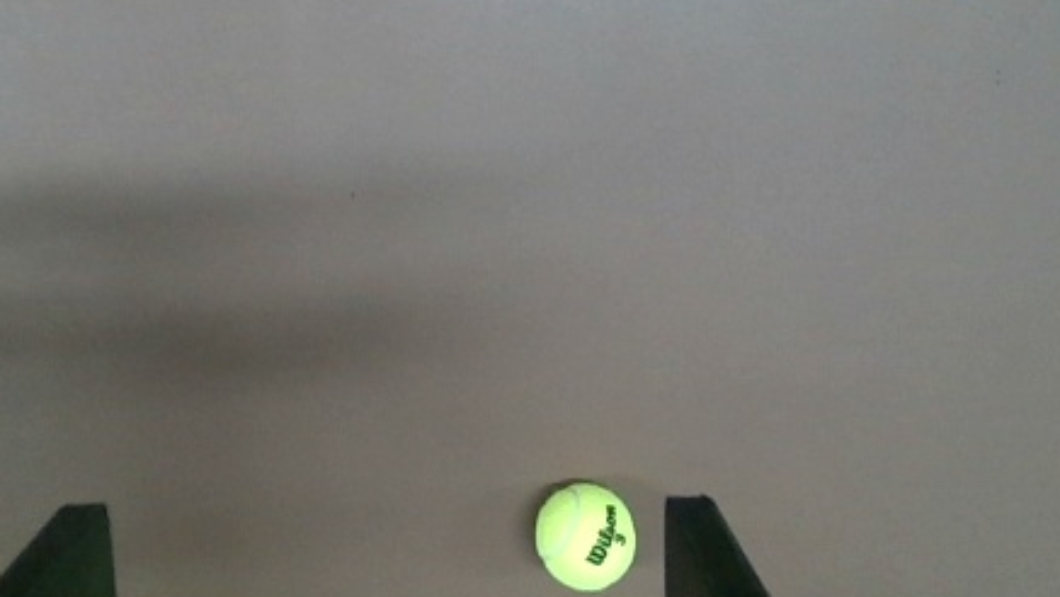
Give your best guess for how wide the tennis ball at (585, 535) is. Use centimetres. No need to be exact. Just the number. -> 7
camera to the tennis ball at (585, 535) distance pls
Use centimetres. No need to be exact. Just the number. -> 62
